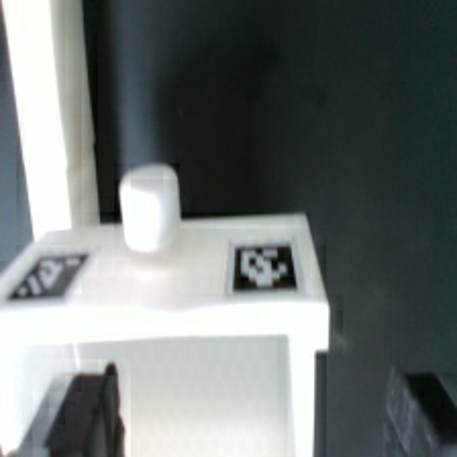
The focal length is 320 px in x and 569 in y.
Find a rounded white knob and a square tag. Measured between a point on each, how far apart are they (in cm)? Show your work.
Rounded white knob: pixel (149, 196), depth ~ 10.0 cm
Square tag: pixel (49, 276), depth ~ 11.4 cm
Gap in the image plane ~ 4.2 cm
Depth gap = 11.4 - 10.0 = 1.4 cm
Total distance = sqrt(gap in the image plane**2 + depth gap**2) = sqrt(4.2**2 + 1.4**2) = 4.4 cm
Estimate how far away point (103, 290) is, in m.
0.11
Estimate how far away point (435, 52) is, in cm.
16.1
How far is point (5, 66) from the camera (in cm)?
17.8
